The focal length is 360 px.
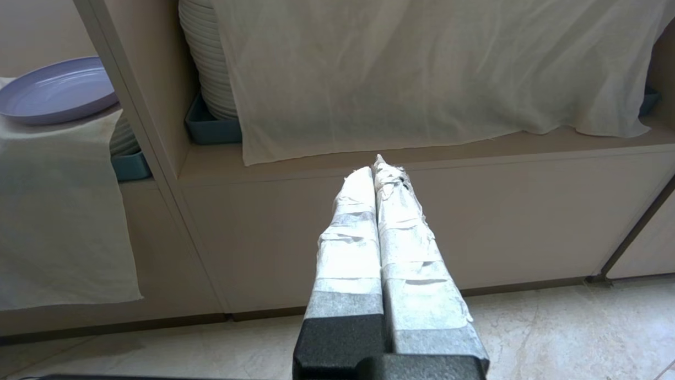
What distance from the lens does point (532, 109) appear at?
56.3 cm

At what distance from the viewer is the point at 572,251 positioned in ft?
2.308

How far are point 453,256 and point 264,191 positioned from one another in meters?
0.386

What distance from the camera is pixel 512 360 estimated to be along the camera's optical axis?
0.680 metres

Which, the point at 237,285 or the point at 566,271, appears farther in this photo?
the point at 566,271

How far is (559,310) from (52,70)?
1069 mm

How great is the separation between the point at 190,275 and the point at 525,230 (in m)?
0.622

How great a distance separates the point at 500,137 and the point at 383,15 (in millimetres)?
266

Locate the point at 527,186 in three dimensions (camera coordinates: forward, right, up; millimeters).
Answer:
(579, 315, 5)

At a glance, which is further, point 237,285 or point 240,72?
point 237,285

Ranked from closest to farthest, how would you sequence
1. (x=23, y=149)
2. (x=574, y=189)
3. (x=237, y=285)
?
(x=23, y=149) < (x=574, y=189) < (x=237, y=285)

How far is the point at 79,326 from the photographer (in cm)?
72.9

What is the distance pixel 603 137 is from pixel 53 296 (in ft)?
3.046

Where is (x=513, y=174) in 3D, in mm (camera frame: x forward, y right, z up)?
(559, 281, 25)

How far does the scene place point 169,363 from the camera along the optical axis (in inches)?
28.00

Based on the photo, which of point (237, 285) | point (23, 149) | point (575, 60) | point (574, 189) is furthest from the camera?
point (237, 285)

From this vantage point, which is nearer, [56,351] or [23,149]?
[23,149]

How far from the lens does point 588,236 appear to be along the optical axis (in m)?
0.677

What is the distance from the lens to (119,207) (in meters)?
0.518

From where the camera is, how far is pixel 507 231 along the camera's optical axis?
64.6 cm

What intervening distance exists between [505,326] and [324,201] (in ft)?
1.613

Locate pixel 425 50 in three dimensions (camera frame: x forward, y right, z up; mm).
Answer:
(508, 126, 200)

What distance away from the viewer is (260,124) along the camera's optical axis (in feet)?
1.790
